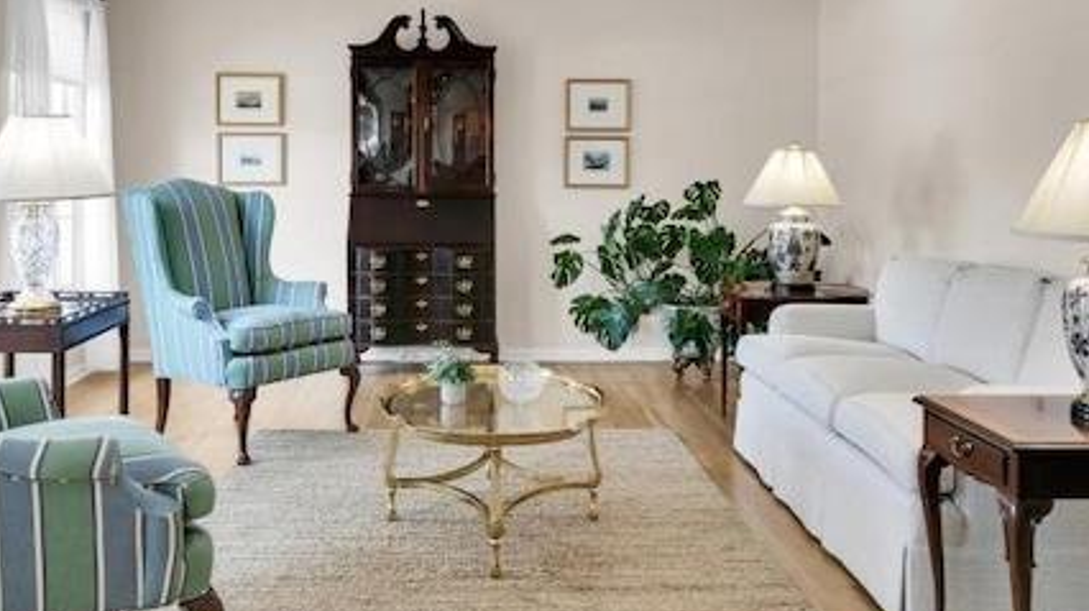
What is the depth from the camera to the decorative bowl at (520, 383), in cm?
354.5
